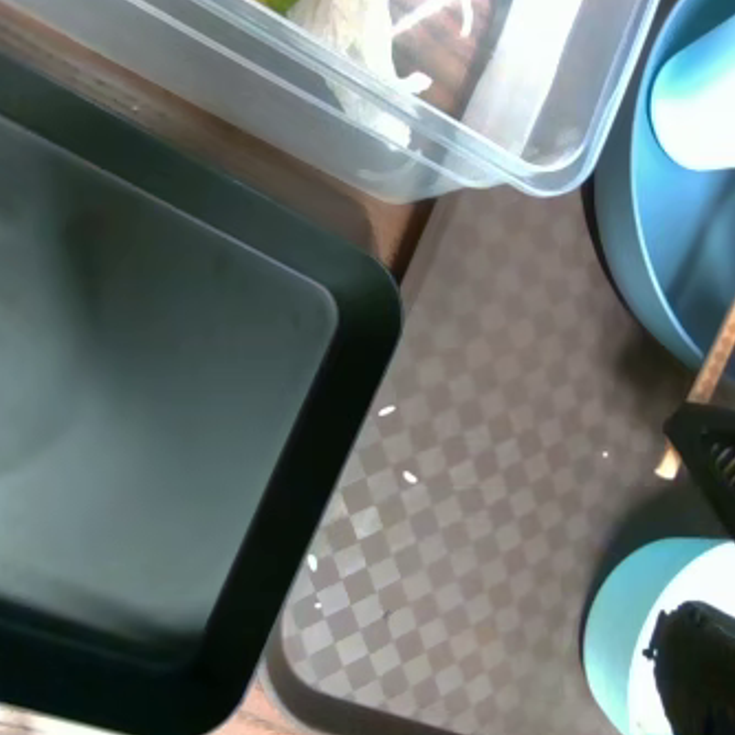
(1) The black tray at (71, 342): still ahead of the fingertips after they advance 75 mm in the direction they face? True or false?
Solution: true
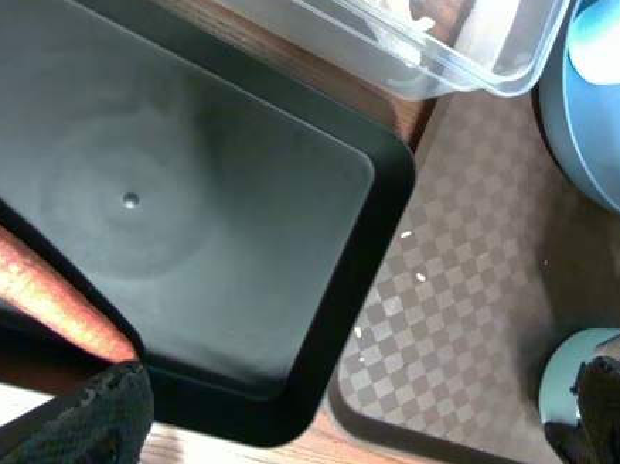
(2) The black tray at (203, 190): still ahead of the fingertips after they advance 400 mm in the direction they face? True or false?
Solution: false
